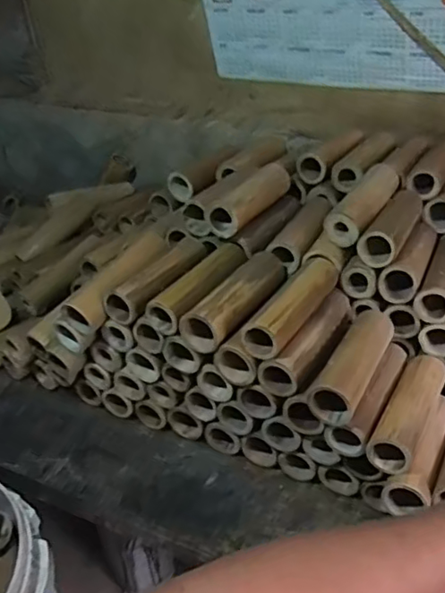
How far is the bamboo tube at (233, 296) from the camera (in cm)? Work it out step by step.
Edges: (188, 344), (277, 257)
True size ≈ 16.5 cm
Apparent size = √((277 - 188)² + (344 - 257)²) = 124 px
Focal length ≈ 580 px
Depth = focal length × true size / apparent size = 580 × 16.5 / 124 = 77.2 cm
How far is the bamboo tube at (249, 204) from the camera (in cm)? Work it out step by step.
Edges: (212, 228), (287, 170)
True size ≈ 14.5 cm
Apparent size = √((287 - 212)² + (228 - 170)²) = 95 px
Depth = focal length × true size / apparent size = 580 × 14.5 / 95 = 88.5 cm
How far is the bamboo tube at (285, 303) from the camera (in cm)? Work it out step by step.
Edges: (333, 264), (249, 353)
True size ≈ 15.6 cm
Apparent size = √((333 - 249)² + (353 - 264)²) = 122 px
Depth = focal length × true size / apparent size = 580 × 15.6 / 122 = 74.2 cm
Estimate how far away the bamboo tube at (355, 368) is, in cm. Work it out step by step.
Edges: (386, 315), (319, 419)
True size ≈ 15.3 cm
Apparent size = √((386 - 319)² + (419 - 315)²) = 124 px
Depth = focal length × true size / apparent size = 580 × 15.3 / 124 = 71.6 cm
